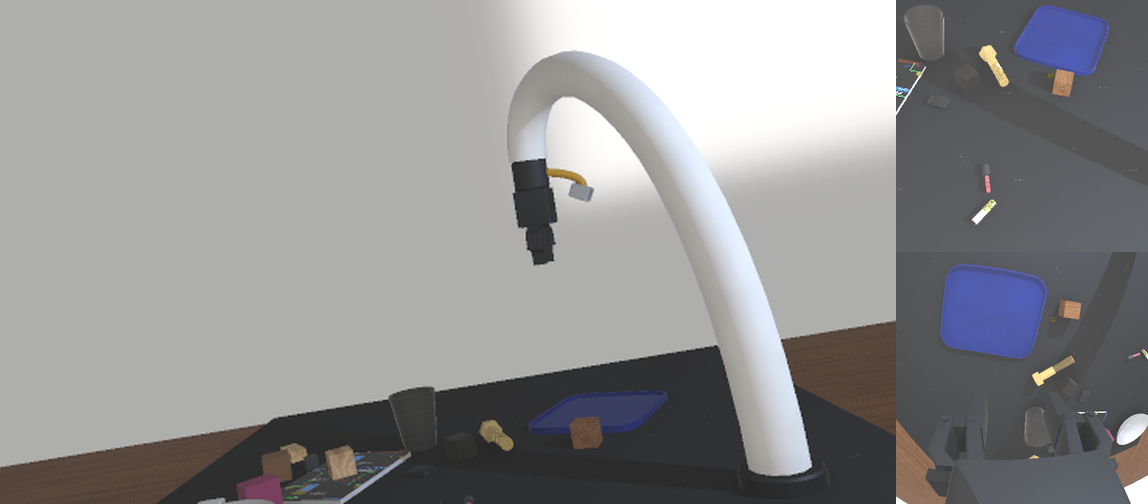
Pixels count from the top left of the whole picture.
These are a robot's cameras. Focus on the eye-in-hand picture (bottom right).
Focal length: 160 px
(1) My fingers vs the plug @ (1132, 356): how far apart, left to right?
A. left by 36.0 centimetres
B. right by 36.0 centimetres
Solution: B.
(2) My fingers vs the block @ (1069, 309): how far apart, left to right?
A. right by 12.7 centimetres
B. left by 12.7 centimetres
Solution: A.
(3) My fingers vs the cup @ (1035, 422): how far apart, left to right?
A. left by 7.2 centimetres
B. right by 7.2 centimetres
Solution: B.
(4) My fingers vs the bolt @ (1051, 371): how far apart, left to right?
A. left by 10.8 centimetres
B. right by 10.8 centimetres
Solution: B.
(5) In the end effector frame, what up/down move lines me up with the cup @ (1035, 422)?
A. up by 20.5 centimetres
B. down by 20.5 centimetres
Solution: B.
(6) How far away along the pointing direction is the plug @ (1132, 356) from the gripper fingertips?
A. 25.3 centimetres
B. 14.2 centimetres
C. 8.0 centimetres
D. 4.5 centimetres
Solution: A.
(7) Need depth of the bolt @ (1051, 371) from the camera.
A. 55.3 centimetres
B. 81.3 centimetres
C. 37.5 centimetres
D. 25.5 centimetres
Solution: C.
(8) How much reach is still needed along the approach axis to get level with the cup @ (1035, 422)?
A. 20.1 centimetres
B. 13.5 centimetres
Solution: A.
